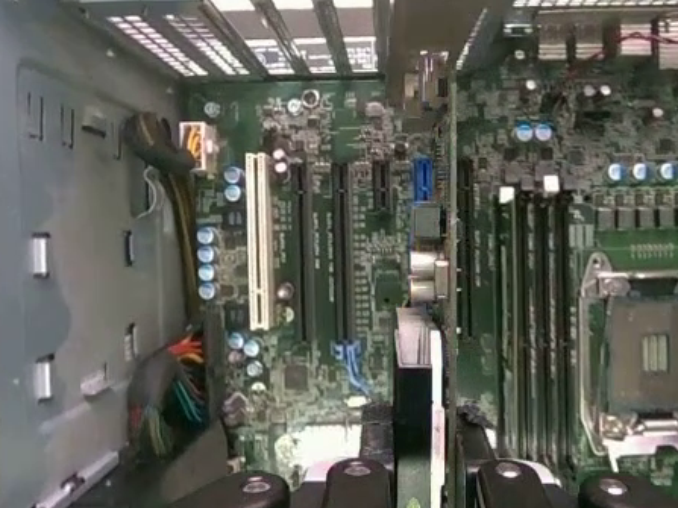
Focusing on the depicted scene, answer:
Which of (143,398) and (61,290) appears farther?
(143,398)

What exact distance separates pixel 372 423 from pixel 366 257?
0.170m

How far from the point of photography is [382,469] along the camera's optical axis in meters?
0.109

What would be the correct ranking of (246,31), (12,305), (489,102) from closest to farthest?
1. (12,305)
2. (246,31)
3. (489,102)

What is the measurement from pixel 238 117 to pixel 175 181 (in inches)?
1.81

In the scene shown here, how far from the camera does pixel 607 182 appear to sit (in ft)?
0.949

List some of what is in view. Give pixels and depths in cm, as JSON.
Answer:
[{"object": "bare processor socket", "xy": [654, 352], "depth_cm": 28.9}]

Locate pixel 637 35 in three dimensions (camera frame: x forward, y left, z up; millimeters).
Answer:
(256, -136, 100)

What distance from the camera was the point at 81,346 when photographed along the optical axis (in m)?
0.217

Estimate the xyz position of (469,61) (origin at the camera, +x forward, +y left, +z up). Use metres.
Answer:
(0.270, -0.061, 0.089)

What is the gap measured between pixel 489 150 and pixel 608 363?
12.4 cm

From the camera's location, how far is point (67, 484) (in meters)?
0.203

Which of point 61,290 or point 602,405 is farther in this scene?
point 602,405

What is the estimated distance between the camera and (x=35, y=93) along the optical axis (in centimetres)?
19.1

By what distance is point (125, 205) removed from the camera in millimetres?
251

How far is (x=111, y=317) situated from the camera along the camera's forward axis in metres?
0.238

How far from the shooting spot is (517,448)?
29.6cm

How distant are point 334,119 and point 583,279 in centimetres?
15.0
